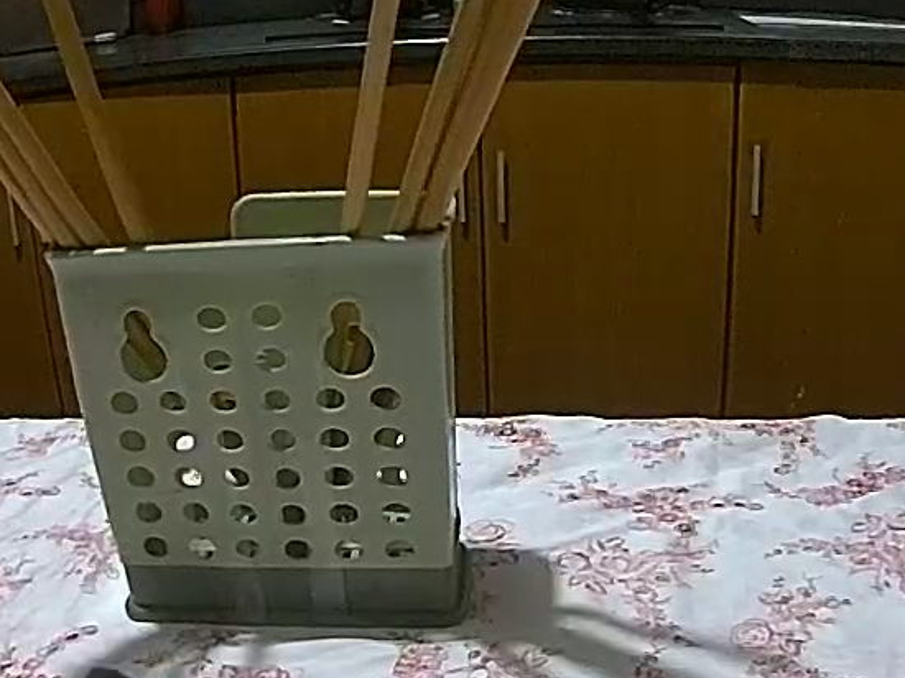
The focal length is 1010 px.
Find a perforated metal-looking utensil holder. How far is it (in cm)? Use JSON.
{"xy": [264, 385], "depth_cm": 32.0}
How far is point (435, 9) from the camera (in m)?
1.628
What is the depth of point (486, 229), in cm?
153.3
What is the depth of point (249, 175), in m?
1.488
